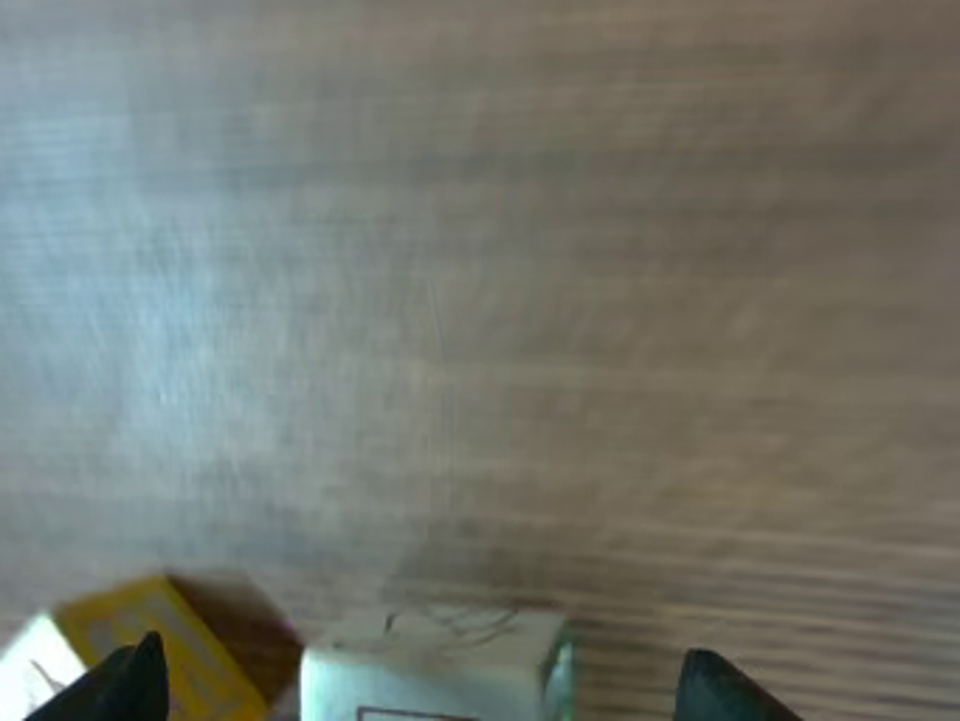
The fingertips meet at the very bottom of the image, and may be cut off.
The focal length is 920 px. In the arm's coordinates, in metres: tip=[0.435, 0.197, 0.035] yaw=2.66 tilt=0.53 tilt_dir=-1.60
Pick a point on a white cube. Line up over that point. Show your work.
White cube: pixel (437, 682)
Spot straight below the gripper: (450, 653)
Gap right in the picture ≈ -0.001 m
Gap up in the picture ≈ -0.003 m
Picture right, in the arm's axes = (cos(yaw), sin(yaw)) = (cos(2.66), sin(2.66)) = (-0.886, 0.463)
Picture up, in the arm's axes = (-sin(yaw), cos(yaw)) = (-0.463, -0.886)
Move = gap right × picture right + gap up × picture up = -0.001 × (-0.886, 0.463) + (-0.003) × (-0.463, -0.886) = (0.002, 0.002) m
Target = tip + move = (0.435, 0.197) + (0.002, 0.002) = (0.437, 0.199) m
Distance to move = √(0.002² + 0.002²) = 0.003 m
Lined up before moving (within 0.02 m)? 0.003 < 0.02, so yes
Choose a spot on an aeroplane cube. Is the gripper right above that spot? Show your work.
Aeroplane cube: pixel (74, 632)
Spot straight below the gripper: (450, 653)
Gap right in the picture ≈ -0.053 m
Gap up in the picture ≈ -0.002 m
Picture right, in the arm's axes = (cos(yaw), sin(yaw)) = (cos(2.66), sin(2.66)) = (-0.886, 0.463)
Picture up, in the arm's axes = (-sin(yaw), cos(yaw)) = (-0.463, -0.886)
Move = gap right × picture right + gap up × picture up = -0.053 × (-0.886, 0.463) + (-0.002) × (-0.463, -0.886) = (0.048, -0.023) m
Target = tip + move = (0.435, 0.197) + (0.048, -0.023) = (0.483, 0.174) m
Distance to move = √(0.048² + (-0.023)²) = 0.053 m
Lined up (within 0.02 m)? 0.053 ≥ 0.02, so no
